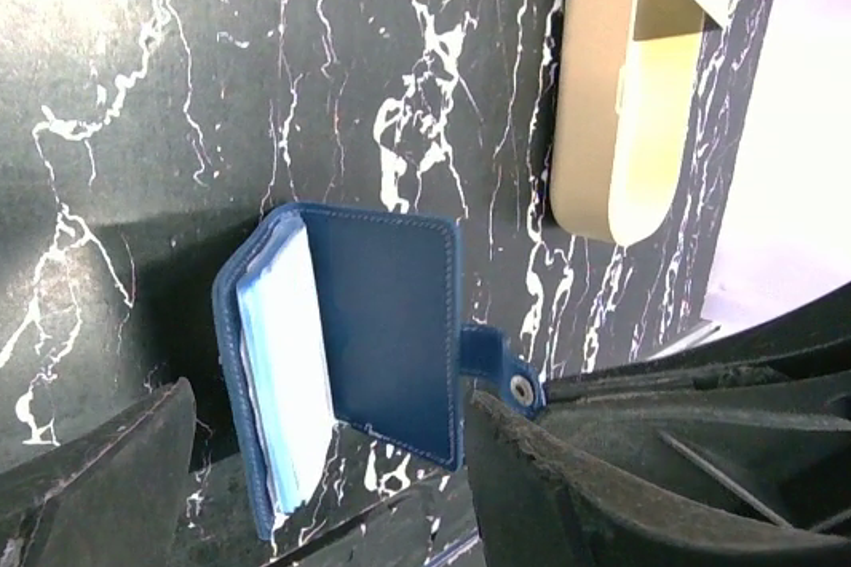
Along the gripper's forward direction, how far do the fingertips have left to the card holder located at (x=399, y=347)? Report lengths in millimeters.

53 mm

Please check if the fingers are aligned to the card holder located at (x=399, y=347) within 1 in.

no

